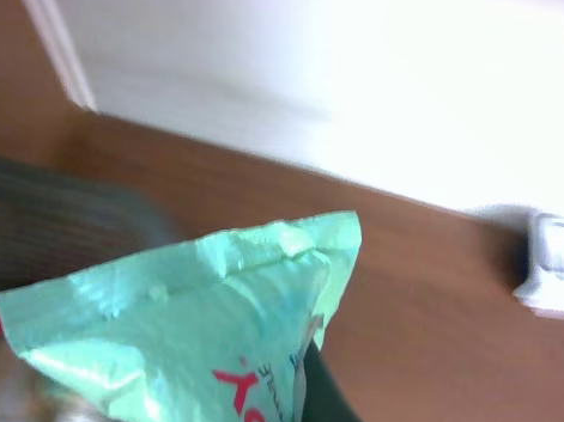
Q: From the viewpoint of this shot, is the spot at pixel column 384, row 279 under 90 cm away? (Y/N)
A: Y
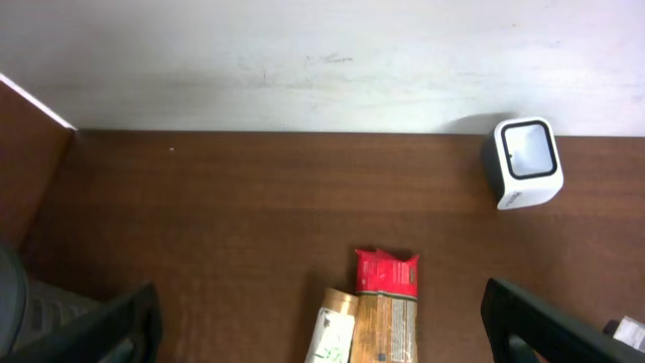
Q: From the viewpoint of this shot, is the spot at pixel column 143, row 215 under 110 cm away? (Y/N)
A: Y
